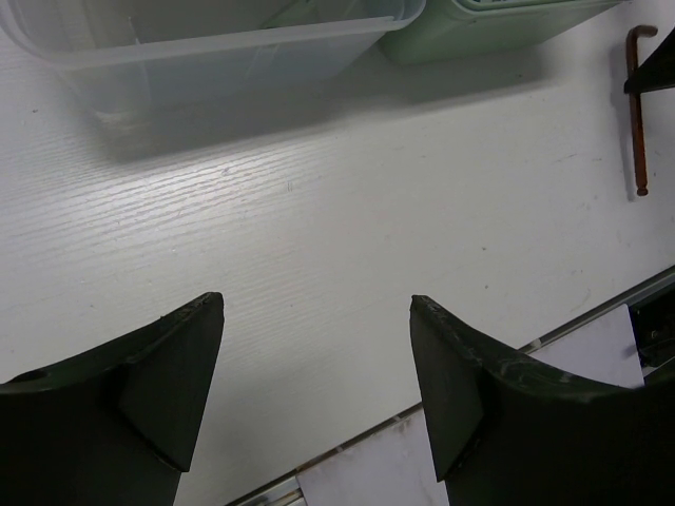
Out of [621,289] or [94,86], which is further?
[621,289]

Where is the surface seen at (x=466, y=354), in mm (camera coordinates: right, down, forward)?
(30, 21, 90)

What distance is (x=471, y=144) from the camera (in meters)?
0.377

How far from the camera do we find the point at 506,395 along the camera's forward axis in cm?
6.7

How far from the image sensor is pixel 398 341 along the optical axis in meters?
0.343

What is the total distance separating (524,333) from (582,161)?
19.1cm

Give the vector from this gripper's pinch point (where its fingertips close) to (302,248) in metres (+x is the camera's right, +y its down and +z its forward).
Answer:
(-0.016, -0.023, 0.169)

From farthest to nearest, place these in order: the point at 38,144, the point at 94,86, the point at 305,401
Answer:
the point at 305,401 → the point at 38,144 → the point at 94,86

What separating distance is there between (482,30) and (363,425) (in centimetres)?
31.1

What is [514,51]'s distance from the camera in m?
0.399

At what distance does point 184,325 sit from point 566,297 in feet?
1.331

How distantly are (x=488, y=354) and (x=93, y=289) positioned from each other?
261mm

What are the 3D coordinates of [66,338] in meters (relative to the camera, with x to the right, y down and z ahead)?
(-0.168, 0.053, 0.263)

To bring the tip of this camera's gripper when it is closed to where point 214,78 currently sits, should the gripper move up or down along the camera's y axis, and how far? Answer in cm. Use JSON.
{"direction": "up", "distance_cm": 12.7}

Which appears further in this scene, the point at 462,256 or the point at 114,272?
the point at 462,256

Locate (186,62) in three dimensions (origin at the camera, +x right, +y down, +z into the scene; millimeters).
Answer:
(-74, -101, 212)

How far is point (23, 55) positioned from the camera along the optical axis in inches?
10.30

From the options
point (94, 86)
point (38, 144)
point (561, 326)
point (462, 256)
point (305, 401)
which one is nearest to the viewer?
point (94, 86)

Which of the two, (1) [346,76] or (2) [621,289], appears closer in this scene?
(1) [346,76]

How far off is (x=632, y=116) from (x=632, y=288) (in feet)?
0.616

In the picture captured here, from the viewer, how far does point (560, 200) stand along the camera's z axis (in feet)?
1.350

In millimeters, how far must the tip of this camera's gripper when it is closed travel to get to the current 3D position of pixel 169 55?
143

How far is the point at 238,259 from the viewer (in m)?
0.302

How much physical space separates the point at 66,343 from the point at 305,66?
23.9cm

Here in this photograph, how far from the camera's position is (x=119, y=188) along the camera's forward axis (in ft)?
0.908

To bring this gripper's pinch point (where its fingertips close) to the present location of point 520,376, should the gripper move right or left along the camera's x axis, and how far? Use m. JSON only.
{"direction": "right", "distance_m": 0.040}

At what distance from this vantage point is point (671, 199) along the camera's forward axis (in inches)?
18.51
